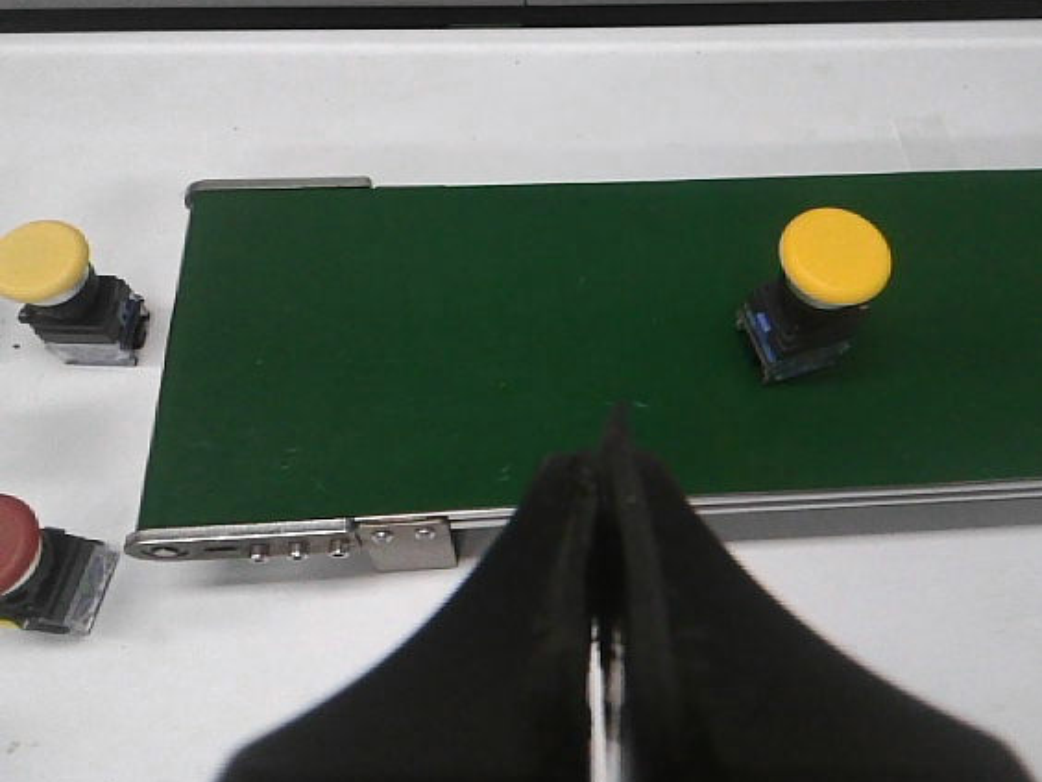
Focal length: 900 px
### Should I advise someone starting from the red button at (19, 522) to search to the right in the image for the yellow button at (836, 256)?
yes

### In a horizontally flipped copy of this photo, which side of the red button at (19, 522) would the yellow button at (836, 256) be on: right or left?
left

